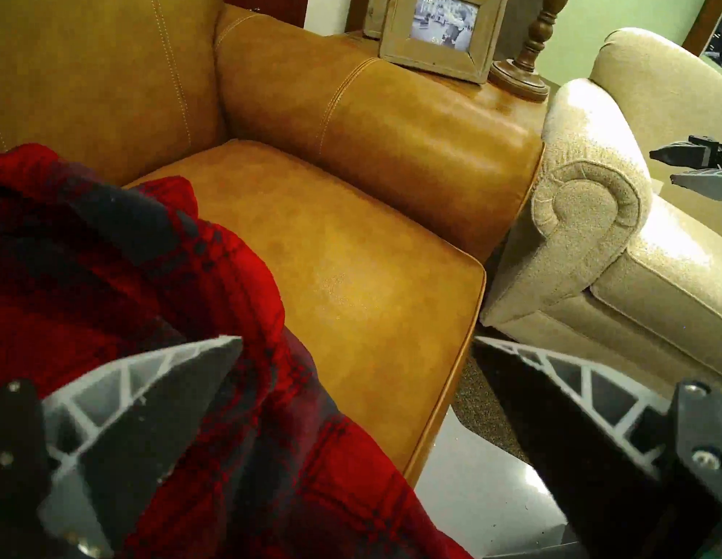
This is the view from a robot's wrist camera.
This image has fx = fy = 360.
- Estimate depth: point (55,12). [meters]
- 0.323 meters
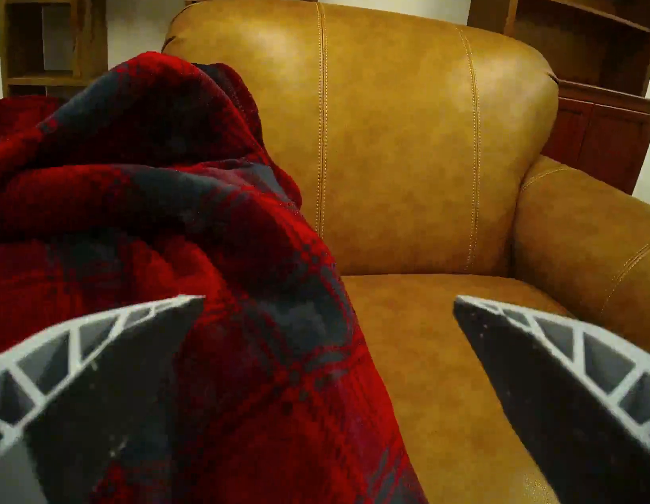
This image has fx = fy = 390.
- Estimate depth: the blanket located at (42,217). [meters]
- 0.195 meters
